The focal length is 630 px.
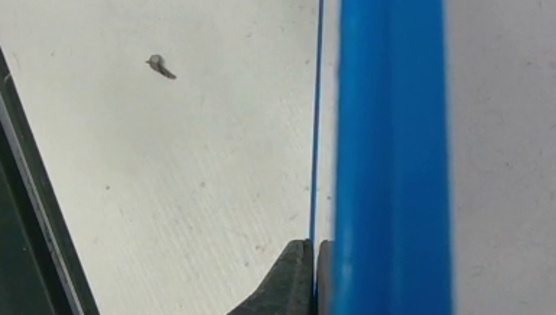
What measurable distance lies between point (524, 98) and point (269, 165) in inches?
5.15

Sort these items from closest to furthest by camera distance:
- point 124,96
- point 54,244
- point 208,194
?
point 208,194 → point 124,96 → point 54,244

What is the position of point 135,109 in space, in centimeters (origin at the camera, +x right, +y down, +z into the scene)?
(-8.3, -2.8, 37.9)

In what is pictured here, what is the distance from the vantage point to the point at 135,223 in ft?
1.227

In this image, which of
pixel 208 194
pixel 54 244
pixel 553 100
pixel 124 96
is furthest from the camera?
pixel 54 244

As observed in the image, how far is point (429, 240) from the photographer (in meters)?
0.061

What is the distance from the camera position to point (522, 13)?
0.259m

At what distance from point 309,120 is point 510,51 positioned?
0.333ft

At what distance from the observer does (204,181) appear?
0.347 metres

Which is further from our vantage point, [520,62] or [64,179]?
[64,179]

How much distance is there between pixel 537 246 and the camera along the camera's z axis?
0.818 feet

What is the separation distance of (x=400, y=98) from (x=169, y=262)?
0.308 m

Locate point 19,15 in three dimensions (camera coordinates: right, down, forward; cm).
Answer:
(-17.4, -9.6, 44.4)

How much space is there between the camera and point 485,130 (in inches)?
10.41

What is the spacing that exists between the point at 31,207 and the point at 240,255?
6.87 inches

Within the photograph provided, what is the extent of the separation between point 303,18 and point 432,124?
0.263 m

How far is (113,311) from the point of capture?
1.247 ft

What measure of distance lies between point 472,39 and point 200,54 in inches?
6.02

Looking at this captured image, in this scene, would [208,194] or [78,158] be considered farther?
[78,158]

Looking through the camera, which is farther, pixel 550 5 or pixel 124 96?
pixel 124 96

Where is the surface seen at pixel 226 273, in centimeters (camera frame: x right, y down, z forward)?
(-2.7, 6.2, 33.6)

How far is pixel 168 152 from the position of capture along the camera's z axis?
0.363 metres

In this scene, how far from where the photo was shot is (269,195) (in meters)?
0.324
